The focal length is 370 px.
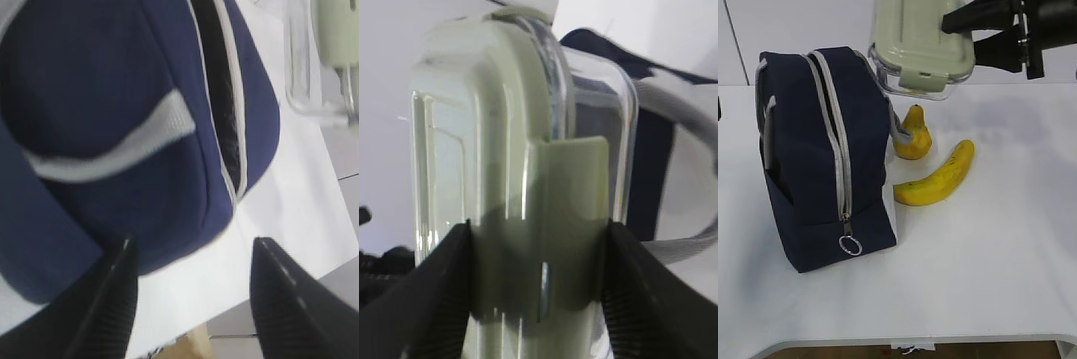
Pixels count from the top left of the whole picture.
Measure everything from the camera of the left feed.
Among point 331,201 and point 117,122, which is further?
point 331,201

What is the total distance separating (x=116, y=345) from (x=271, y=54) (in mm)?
833

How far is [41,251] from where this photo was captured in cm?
23.5

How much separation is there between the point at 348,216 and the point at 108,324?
2.926 feet

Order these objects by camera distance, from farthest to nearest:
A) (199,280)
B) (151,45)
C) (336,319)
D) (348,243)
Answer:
1. (348,243)
2. (199,280)
3. (151,45)
4. (336,319)

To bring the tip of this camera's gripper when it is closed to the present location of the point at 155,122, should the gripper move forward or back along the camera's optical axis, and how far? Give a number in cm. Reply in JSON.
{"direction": "forward", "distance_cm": 3.9}

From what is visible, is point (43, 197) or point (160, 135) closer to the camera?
point (160, 135)

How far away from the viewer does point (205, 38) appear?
188 millimetres

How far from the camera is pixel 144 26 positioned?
0.153 meters

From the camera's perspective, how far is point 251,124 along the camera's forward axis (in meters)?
0.221

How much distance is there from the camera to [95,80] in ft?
0.570

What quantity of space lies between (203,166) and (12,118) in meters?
0.117

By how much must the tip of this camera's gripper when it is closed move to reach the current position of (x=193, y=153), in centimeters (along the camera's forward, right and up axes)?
(3.9, 0.1, 3.9)

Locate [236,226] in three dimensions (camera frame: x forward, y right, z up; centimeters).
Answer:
(54.4, 8.3, -6.9)

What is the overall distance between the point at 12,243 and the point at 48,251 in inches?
1.15

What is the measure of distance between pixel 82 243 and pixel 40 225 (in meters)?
0.028

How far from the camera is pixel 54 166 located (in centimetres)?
19.9

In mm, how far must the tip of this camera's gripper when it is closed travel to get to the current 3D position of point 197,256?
351

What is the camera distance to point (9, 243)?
0.803 feet

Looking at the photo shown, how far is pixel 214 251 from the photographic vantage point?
0.493 meters

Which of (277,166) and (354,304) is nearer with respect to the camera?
(277,166)

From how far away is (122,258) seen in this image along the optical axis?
10.0cm

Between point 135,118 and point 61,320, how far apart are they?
0.360 feet

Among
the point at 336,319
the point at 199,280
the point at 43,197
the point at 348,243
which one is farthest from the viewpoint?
the point at 348,243

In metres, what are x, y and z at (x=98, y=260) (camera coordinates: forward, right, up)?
(0.101, -0.022, -0.022)

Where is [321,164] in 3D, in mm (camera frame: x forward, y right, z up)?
(857, 334, 36)

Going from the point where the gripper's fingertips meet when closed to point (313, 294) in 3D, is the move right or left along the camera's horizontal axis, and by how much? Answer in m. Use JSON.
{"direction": "right", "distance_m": 0.025}
